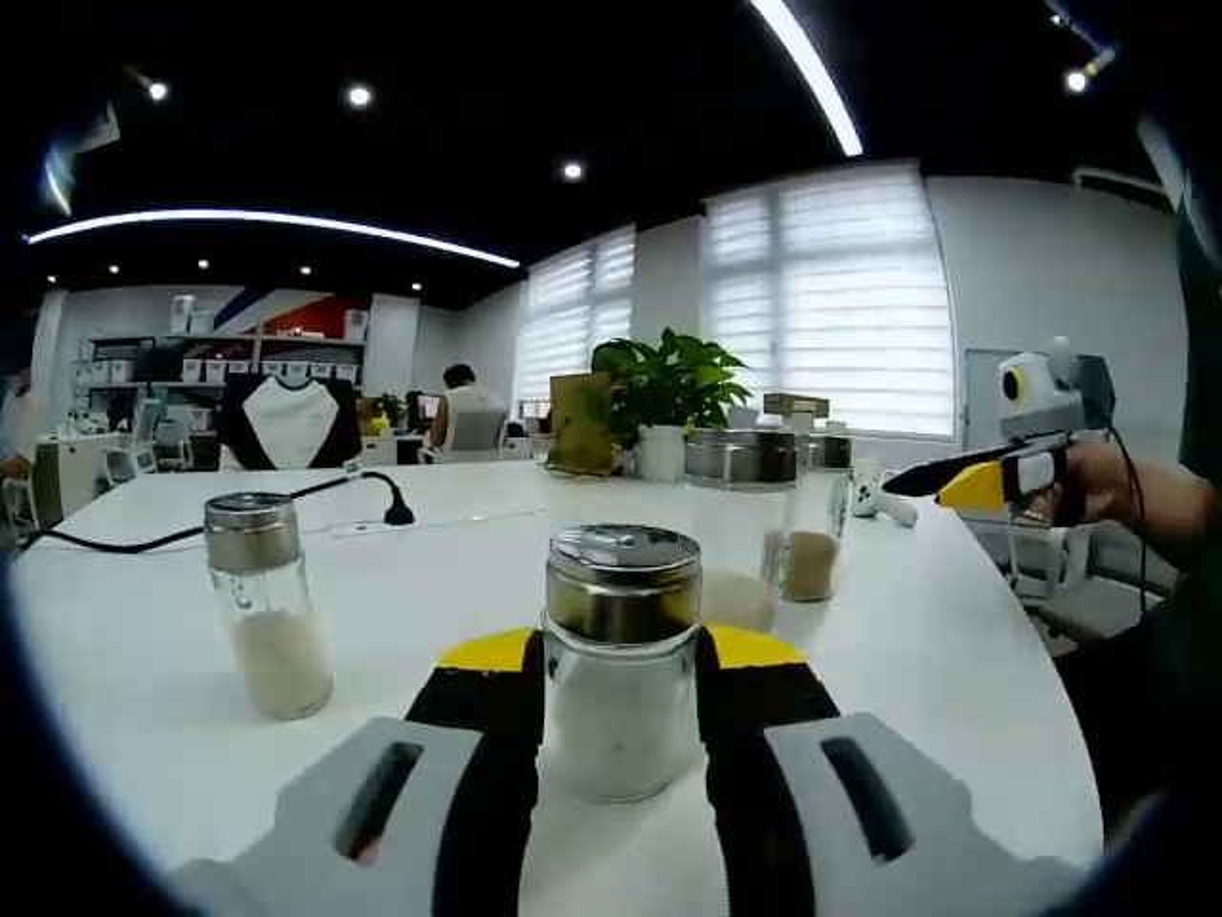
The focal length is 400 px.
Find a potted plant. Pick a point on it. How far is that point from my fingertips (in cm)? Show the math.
Where the fingertips would meet: at (616, 609), depth: about 12.4 cm
Potted plant: at (676, 386), depth: about 86.4 cm
Forward = object depth - fingertip depth = 86.4 - 12.4 = 74.0 cm
Right of the fingertips: about 11.6 cm
Down from the fingertips: about -19.8 cm
Total distance = sqrt(forward^2 + right^2 + down^2) = sqrt(74.0^2 + 11.6^2 + (-19.8)^2) = 77.5 cm
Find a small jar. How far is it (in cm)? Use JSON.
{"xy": [739, 469], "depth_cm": 16.4}
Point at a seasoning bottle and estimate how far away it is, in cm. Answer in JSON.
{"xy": [621, 616], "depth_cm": 9.0}
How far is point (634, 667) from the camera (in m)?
0.090
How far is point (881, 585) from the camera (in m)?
0.278
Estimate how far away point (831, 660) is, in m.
0.179
